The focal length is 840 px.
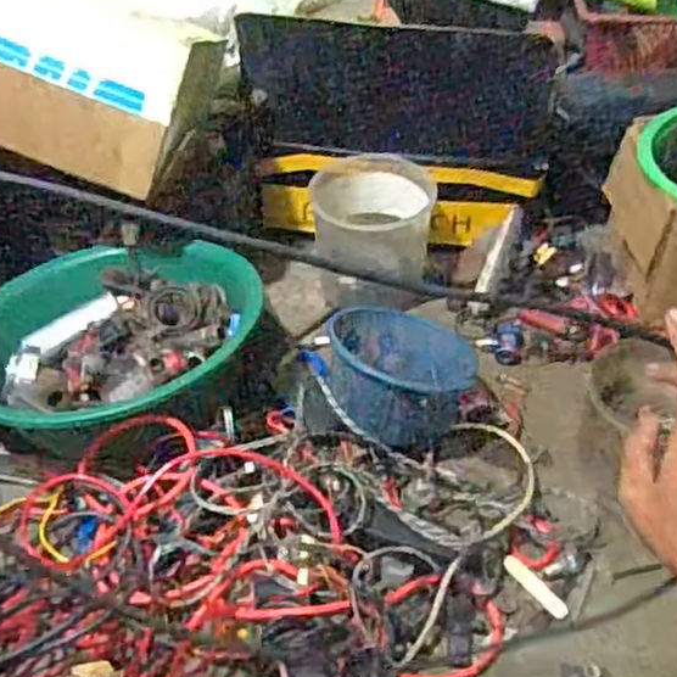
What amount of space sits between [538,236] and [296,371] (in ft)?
1.266

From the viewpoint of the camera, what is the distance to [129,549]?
84.1 cm

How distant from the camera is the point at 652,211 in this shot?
1.043m

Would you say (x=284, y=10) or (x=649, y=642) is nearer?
(x=649, y=642)

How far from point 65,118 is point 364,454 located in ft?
1.662

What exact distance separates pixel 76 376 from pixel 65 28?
383 mm

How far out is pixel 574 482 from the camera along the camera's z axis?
37.78 inches

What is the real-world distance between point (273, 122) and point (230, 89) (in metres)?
0.070

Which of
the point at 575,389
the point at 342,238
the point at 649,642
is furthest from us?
the point at 342,238

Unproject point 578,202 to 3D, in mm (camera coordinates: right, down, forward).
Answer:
(330, -186, 1175)

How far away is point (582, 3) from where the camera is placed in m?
1.123

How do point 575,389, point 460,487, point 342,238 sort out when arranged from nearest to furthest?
1. point 460,487
2. point 575,389
3. point 342,238

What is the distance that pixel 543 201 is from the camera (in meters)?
1.147

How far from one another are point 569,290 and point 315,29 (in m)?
0.474

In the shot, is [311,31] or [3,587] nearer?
[3,587]

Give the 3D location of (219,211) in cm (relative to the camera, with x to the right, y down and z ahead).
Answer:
(-16.4, -17.5, 116.3)

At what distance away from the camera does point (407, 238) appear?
1140 millimetres

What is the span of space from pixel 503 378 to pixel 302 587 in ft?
1.316

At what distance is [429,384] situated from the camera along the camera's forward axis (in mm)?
1007

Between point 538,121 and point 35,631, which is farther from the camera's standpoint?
point 538,121

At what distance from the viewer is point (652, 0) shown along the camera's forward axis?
110.4 cm

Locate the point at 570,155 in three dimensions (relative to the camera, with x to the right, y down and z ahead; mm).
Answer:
(312, -246, 1153)

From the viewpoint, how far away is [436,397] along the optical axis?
0.999 meters
